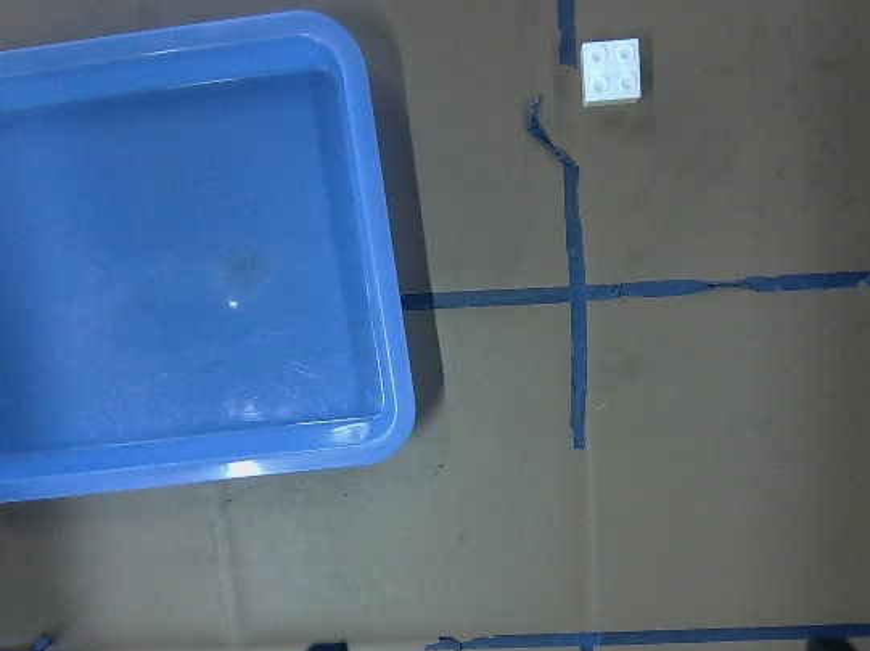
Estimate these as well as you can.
Input: I'm about to grab the white block. How wide is it?
[a] 0.8 cm
[b] 3.2 cm
[c] 1.6 cm
[d] 6.3 cm
Output: b
Input: How far does the camera sit from the white block?
[a] 69.5 cm
[b] 42.5 cm
[c] 113.6 cm
Output: b
Input: What's the distance from my viewpoint to the blue tray?
[a] 48.1 cm
[b] 14.0 cm
[c] 7.5 cm
[d] 25.9 cm
Output: a
